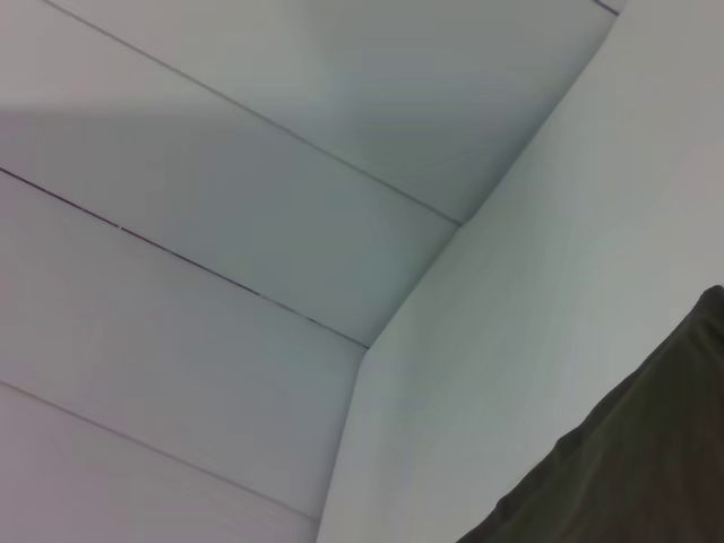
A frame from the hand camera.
Check whether the point at (619, 498) lies at a greater depth than the point at (434, 326). no
what is distance of the point at (663, 144) to the camera 63 cm
Order the point at (53, 138) and the point at (414, 32) by distance to the camera: which is closest? the point at (414, 32)
Tell me whether the point at (247, 310) is closer to the camera than the point at (125, 377). no
how far between the point at (619, 498) and the point at (414, 32) 73 cm
How far does the point at (125, 377) sit from the point at (434, 326)? 51 cm
